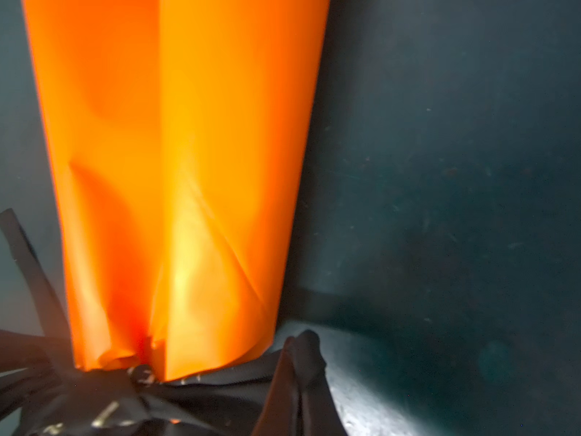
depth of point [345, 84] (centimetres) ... 13.5
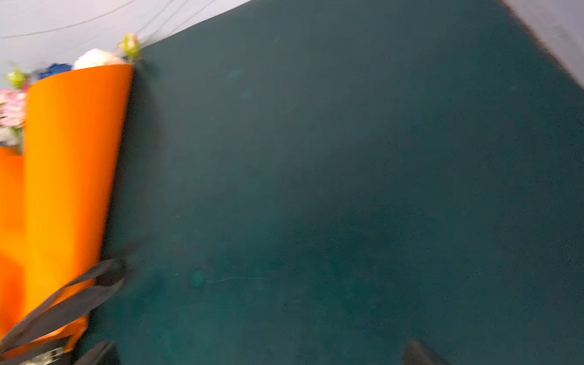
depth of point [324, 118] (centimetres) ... 33.9
